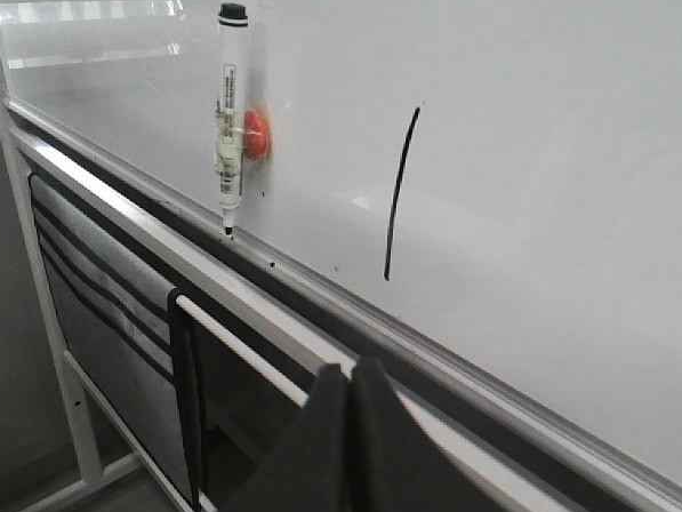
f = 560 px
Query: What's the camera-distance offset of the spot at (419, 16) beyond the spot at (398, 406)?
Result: 0.138 m
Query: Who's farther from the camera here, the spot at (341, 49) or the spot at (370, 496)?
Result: the spot at (341, 49)
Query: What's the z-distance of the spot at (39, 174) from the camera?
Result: 0.766 m
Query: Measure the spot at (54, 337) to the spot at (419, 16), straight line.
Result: 0.917 m
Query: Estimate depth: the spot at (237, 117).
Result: 0.322 m
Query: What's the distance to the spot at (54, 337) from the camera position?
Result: 0.954 m
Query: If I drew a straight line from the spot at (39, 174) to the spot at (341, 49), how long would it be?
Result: 0.643 m
